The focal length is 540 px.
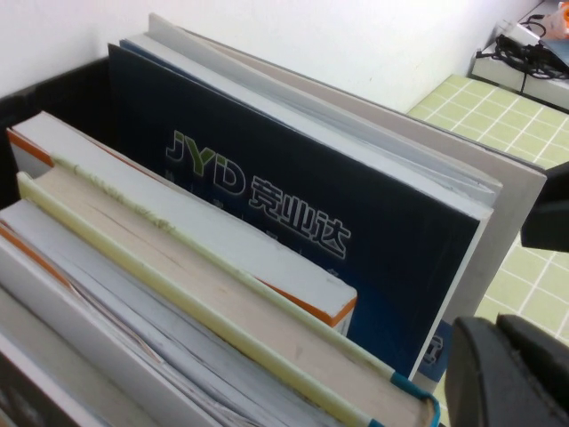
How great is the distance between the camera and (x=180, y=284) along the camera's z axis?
0.645 feet

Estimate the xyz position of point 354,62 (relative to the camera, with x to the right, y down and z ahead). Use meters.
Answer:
(0.070, -0.163, 0.565)

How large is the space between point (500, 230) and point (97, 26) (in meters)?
0.25

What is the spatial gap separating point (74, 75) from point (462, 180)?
0.23 meters

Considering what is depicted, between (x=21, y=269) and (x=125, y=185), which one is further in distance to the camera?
(x=125, y=185)

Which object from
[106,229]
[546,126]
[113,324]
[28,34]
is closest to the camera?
[113,324]

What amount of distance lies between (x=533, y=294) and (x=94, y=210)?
1.590ft

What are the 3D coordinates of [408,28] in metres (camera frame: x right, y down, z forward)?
(0.140, -0.219, 0.628)

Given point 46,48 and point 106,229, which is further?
point 46,48

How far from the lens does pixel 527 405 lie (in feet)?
0.26

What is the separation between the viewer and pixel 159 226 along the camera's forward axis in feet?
0.73

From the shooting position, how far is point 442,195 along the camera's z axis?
0.21m

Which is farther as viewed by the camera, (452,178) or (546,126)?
(546,126)

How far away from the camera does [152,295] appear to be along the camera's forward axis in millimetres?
197

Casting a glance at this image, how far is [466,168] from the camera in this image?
0.23 metres

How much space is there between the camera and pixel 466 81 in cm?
84.8

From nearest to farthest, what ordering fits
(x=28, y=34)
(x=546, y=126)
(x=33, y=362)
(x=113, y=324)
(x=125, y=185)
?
(x=33, y=362)
(x=113, y=324)
(x=125, y=185)
(x=28, y=34)
(x=546, y=126)

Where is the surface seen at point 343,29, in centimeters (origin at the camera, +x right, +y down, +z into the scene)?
(5.4, -17.9, 51.5)

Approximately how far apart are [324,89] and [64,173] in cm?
13.4

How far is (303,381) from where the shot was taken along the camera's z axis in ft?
0.56

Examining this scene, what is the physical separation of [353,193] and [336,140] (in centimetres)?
2.5

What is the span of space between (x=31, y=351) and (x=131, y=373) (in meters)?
0.03

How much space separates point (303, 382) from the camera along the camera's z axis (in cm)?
17.1
